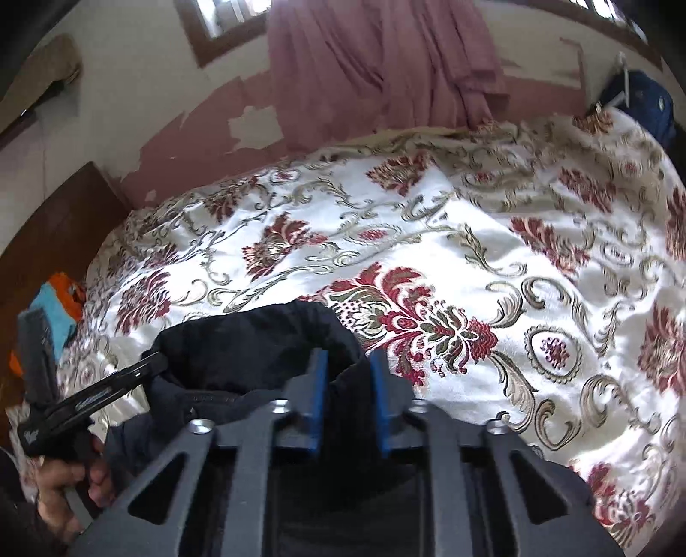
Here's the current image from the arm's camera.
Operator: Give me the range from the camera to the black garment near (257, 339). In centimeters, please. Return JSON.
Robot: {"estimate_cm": 19.0}
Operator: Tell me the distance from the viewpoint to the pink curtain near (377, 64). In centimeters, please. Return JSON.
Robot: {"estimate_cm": 49.9}
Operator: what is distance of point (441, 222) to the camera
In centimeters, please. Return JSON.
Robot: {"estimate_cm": 31.5}
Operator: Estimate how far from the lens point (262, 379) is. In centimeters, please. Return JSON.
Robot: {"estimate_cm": 17.5}
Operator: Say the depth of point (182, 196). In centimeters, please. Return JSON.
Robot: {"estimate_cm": 74.3}
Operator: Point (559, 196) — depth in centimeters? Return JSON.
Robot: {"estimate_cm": 34.5}
